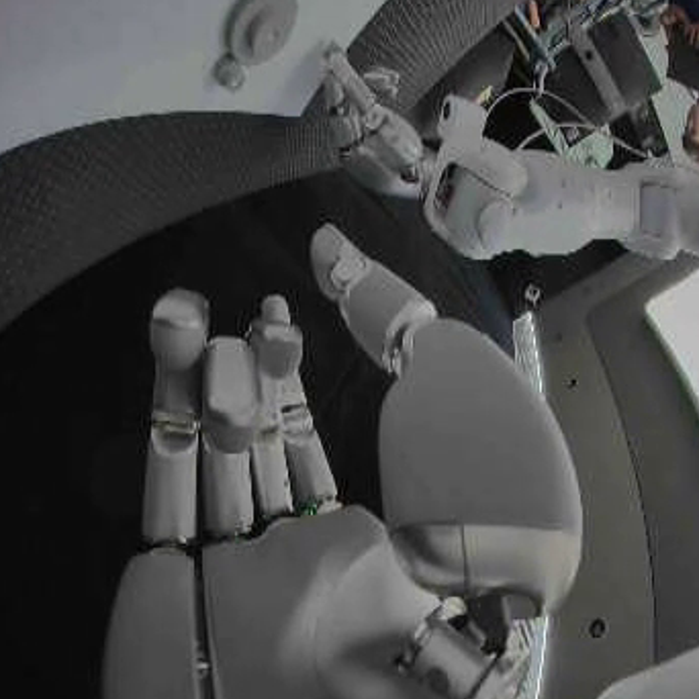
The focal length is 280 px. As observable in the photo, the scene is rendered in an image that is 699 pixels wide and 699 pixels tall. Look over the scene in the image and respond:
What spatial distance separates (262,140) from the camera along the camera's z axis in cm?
30.3

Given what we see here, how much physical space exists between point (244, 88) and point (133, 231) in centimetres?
16.5

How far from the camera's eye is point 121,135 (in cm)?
13.7

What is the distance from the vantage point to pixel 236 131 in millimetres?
250

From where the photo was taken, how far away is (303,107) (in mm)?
302

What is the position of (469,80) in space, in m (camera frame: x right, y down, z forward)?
(0.639, -1.134, 1.115)

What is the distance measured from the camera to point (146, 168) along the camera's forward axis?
184 millimetres

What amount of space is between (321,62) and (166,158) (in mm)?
184

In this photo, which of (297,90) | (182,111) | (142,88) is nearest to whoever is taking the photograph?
(142,88)

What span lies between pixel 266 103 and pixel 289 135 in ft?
0.35

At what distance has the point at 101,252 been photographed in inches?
7.94

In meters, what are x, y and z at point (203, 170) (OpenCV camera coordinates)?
(-0.163, -0.162, 0.259)

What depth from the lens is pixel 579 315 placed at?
8.104 feet

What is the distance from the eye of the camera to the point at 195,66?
14.2 cm

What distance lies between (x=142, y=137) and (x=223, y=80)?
0.07m

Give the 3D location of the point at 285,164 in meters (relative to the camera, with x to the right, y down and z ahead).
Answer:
(-0.105, -0.245, 0.409)

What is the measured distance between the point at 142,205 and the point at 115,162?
2.72 inches

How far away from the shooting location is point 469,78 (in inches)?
43.31

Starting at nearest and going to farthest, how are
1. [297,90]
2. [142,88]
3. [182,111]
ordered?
[142,88] < [182,111] < [297,90]

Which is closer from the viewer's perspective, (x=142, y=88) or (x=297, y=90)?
(x=142, y=88)

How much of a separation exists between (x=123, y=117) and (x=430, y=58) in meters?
0.54

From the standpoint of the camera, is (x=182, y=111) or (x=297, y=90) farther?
(x=297, y=90)
